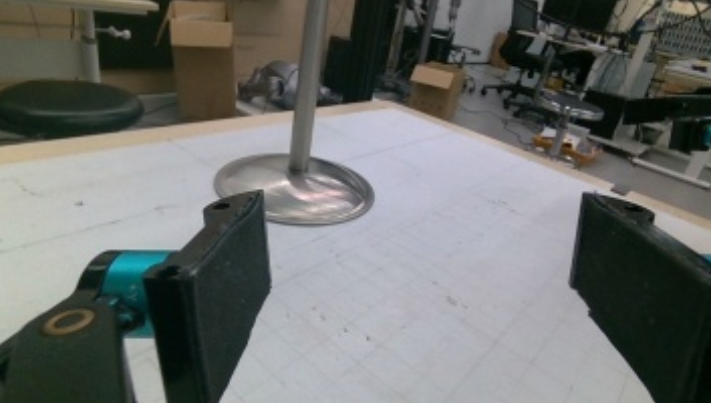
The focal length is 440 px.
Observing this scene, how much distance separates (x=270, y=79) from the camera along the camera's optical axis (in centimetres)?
263.3

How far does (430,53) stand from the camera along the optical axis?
375.7 centimetres

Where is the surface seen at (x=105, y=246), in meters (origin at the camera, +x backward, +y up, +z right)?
(-0.300, -0.030, -0.166)

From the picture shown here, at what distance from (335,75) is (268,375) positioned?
3152 mm

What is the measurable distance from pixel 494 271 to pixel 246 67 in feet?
9.39

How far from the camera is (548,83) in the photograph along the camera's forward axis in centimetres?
369.5

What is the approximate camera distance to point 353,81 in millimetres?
1591

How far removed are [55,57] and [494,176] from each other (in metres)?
1.90

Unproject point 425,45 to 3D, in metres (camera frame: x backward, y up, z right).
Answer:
(-3.599, 1.302, 0.591)

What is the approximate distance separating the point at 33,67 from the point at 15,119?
89.1 cm

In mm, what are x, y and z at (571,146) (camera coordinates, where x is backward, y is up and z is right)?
(-2690, 352, 1368)

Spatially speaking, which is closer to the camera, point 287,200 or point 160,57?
point 287,200

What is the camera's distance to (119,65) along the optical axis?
240.2cm

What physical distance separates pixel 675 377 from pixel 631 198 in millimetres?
588

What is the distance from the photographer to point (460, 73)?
120.17 inches

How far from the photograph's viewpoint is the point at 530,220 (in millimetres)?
436

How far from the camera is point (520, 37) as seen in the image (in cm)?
360.8

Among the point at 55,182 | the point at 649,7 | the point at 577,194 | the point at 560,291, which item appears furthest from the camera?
the point at 649,7

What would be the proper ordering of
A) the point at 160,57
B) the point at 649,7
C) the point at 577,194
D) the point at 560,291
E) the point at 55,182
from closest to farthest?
1. the point at 560,291
2. the point at 55,182
3. the point at 577,194
4. the point at 160,57
5. the point at 649,7

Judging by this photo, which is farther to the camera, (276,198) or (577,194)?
(577,194)

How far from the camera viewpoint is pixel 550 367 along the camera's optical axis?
25.8cm

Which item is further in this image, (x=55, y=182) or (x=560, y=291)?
(x=55, y=182)

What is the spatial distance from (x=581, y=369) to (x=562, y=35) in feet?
12.78
